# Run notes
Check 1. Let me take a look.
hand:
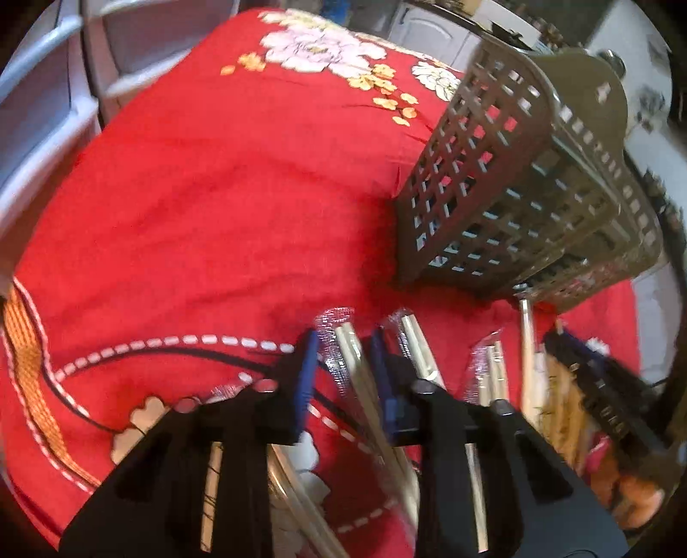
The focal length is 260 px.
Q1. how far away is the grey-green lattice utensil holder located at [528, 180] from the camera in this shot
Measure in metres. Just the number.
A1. 0.072

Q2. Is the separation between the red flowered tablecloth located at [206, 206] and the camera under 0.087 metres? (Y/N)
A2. N

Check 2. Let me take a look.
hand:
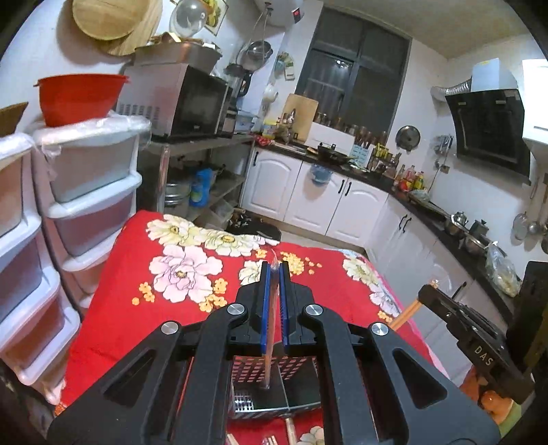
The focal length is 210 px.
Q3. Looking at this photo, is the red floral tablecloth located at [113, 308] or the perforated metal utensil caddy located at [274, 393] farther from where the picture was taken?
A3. red floral tablecloth

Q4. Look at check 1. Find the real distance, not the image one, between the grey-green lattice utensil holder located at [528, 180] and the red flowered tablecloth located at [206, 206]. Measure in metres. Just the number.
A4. 0.151

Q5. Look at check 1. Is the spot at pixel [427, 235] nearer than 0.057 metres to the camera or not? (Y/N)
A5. N

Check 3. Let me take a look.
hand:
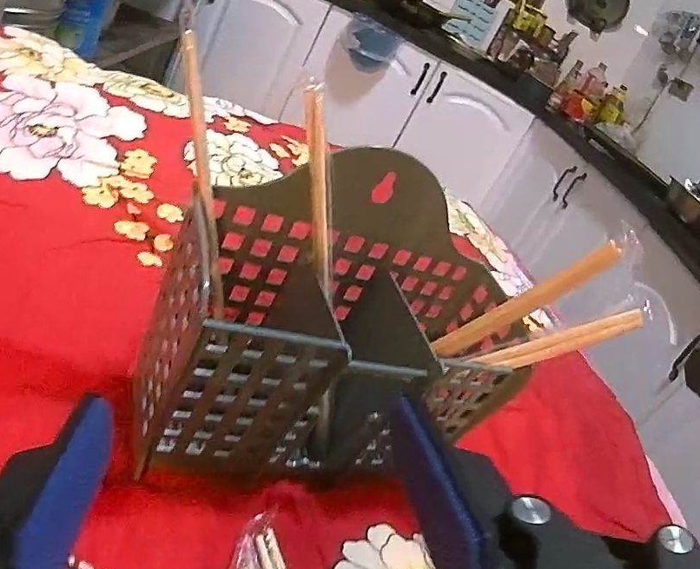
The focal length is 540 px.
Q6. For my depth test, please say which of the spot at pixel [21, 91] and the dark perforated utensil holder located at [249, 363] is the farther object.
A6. spot at pixel [21, 91]

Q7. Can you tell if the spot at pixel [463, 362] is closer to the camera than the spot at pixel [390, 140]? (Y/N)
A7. Y

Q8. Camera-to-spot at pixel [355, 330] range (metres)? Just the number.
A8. 0.287

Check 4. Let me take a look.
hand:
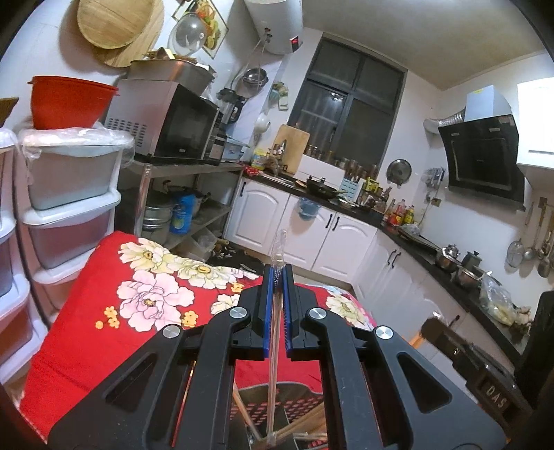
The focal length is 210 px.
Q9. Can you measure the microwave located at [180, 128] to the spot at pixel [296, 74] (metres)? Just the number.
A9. 1.875

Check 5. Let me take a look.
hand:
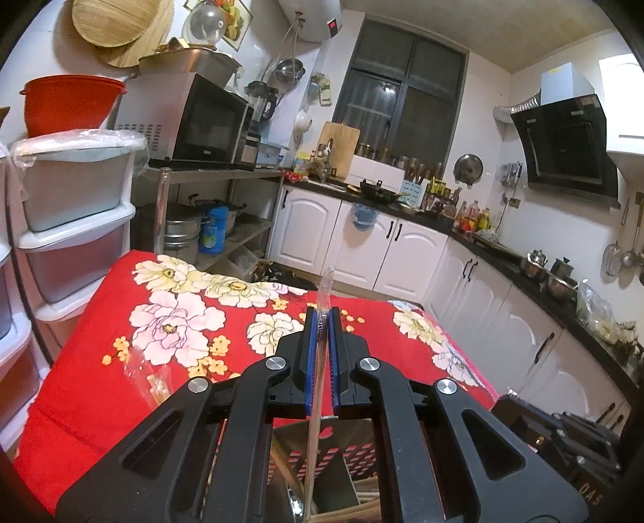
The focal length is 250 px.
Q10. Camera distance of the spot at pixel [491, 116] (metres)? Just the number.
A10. 1.738

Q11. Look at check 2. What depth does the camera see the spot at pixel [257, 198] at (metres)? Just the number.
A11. 1.885

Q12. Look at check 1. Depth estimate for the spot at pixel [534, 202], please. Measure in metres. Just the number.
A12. 0.081

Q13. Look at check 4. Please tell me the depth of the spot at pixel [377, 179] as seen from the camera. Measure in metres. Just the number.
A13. 2.142

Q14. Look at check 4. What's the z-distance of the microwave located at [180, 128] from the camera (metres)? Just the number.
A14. 0.673

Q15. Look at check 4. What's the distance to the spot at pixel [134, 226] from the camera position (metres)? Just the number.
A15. 0.592

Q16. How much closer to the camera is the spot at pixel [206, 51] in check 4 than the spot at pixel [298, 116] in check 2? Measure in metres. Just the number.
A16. 1.000

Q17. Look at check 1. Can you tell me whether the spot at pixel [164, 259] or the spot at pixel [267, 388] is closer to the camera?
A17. spot at pixel [267, 388]

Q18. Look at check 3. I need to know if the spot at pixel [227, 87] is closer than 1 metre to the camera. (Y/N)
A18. N

